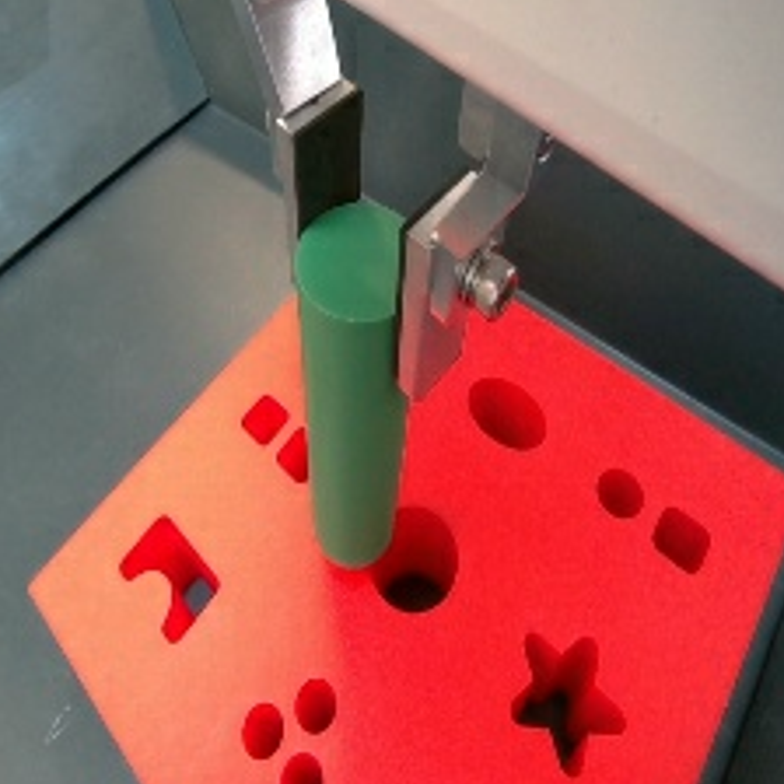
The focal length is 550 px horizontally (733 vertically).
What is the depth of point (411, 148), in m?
0.36
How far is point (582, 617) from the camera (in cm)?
20.3
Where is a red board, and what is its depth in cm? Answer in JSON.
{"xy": [547, 649], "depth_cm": 20.2}
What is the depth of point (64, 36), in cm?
44.0
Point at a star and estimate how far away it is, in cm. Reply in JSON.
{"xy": [565, 698], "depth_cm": 22.7}
